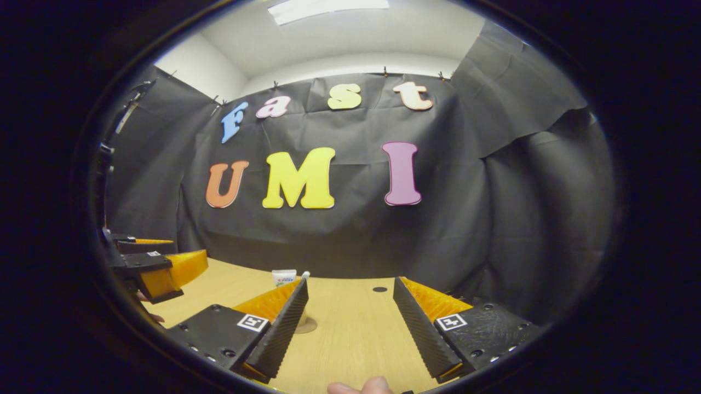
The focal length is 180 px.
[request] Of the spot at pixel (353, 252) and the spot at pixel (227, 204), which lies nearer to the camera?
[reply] the spot at pixel (353, 252)
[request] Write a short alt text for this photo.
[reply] Wide-angle gripper camera view of a wooden tabletop in front of a dark curtain decorated with bright letters.
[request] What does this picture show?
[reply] A fisheye view shows a black and orange gripper over a light wooden table, with colourful letters on a black cloth backdrop, another gripper at the left and fingertips at the bottom edge.
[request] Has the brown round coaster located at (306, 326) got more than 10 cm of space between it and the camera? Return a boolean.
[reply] true
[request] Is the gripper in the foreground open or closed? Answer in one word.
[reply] Open
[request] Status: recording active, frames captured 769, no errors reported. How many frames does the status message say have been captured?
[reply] The status message says 769 frames have been captured.
